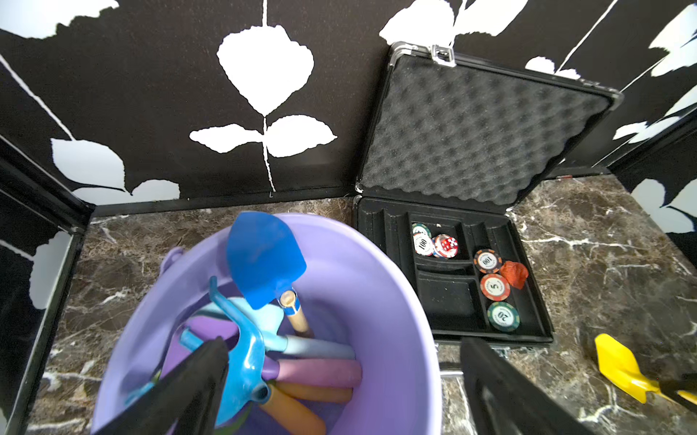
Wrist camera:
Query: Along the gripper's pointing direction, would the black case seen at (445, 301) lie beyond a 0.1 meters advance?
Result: Yes
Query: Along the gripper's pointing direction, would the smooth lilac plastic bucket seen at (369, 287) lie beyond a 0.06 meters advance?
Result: Yes
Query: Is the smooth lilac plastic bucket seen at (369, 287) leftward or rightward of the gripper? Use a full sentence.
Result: Compared with the jaws, the smooth lilac plastic bucket seen at (369, 287) is off to the right.
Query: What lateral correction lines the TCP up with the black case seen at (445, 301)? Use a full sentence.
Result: Lining my fingers up with the black case seen at (445, 301) takes a sideways move of 16.0 centimeters to the right.
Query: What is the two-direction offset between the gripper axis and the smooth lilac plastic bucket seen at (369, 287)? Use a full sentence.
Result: The sideways and vertical offset from the gripper's axis to the smooth lilac plastic bucket seen at (369, 287) is 2.6 centimeters to the right and 7.9 centimeters down.
